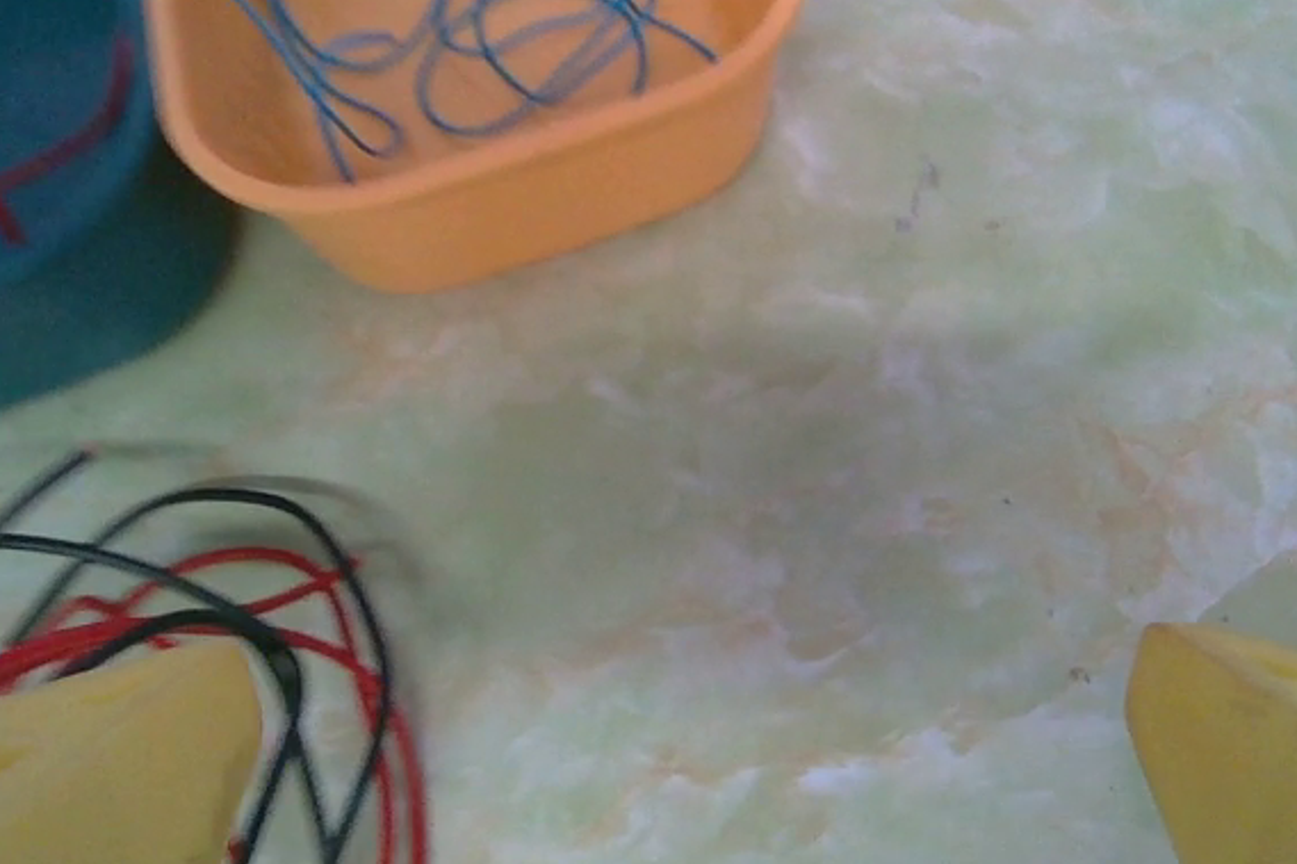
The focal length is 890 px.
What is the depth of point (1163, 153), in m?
0.26
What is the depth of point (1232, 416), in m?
0.23
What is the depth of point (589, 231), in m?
0.25
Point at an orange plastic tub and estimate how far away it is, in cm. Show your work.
Pixel: (457, 210)
Opposite edges: (151, 37), (782, 37)
Apparent size = 782 - 151 = 631 px
Actual size ≈ 15.9 cm
Distance from the camera = focal length · actual size / apparent size = 890 · 15.9 / 631 = 22.4 cm
